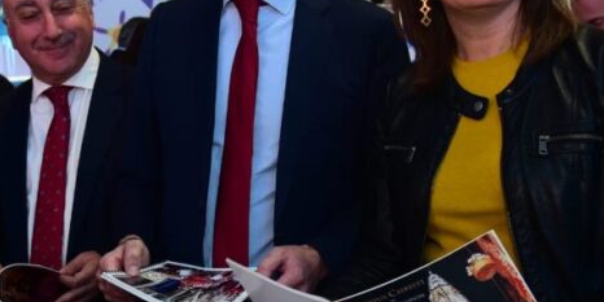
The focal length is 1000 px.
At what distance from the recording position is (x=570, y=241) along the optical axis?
5.61ft

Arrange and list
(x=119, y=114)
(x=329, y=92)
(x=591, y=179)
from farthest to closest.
(x=119, y=114) → (x=329, y=92) → (x=591, y=179)

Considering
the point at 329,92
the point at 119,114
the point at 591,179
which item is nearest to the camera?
the point at 591,179

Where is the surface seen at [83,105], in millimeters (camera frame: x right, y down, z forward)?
(-586, -123, 2640)

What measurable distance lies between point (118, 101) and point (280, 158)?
67cm

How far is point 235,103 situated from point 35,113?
0.75 m

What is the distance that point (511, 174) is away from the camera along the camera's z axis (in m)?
1.70

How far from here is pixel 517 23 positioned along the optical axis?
1833mm

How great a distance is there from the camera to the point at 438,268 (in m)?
1.44

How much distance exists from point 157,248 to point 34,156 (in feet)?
1.68

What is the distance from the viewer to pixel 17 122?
103 inches

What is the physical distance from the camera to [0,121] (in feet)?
8.69

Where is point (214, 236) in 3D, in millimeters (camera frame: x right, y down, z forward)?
(-193, 189, 2192)

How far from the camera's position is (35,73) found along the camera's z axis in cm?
266

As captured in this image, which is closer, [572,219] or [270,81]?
[572,219]

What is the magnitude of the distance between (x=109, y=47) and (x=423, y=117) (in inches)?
295

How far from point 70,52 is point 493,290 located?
1553 mm

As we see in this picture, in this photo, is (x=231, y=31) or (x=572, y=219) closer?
(x=572, y=219)

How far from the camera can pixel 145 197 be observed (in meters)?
2.32

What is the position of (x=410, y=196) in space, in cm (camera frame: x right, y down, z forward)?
(19, 8, 182)

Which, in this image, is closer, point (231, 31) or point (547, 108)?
point (547, 108)

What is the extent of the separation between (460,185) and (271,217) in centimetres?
54

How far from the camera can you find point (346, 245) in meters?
2.08
